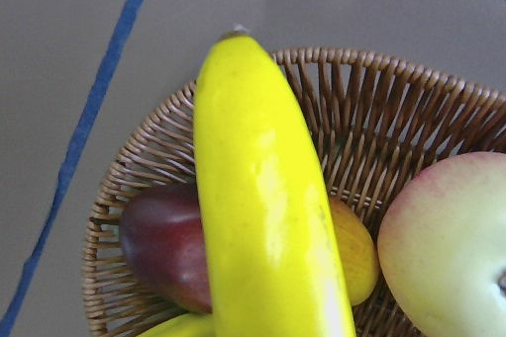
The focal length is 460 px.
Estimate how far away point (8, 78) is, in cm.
28.1
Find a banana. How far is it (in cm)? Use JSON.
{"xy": [283, 315], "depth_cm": 10.6}
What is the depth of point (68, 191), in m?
0.280
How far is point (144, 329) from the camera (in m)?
0.240
